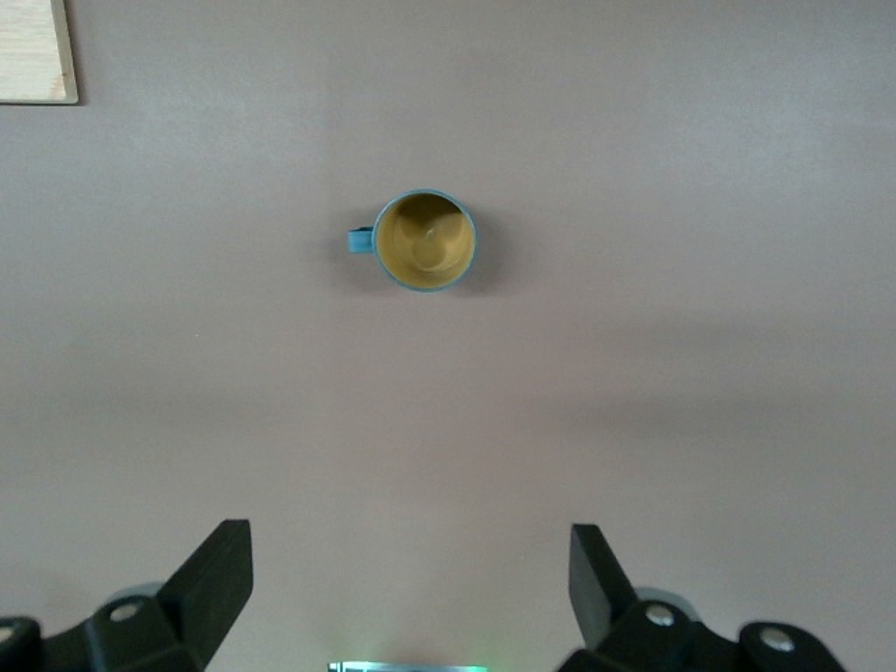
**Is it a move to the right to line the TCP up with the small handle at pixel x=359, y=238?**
no

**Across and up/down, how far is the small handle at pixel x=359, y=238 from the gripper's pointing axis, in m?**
left: 0.070 meters, then up: 0.111 meters

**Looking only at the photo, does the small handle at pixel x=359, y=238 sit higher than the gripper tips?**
yes

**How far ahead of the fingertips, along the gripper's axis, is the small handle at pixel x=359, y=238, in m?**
0.346 meters

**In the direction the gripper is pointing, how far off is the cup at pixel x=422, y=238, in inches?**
14.8 inches

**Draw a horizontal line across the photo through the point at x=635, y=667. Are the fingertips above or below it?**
above

